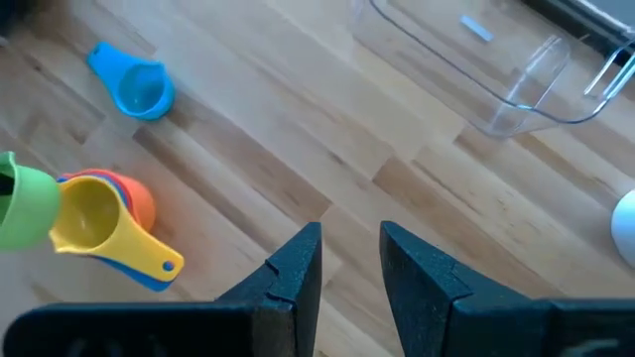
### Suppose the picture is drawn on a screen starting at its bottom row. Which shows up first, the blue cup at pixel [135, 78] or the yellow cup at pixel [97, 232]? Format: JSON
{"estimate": "the yellow cup"}

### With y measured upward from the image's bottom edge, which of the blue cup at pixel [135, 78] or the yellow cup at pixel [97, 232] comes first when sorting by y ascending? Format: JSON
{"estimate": "the yellow cup"}

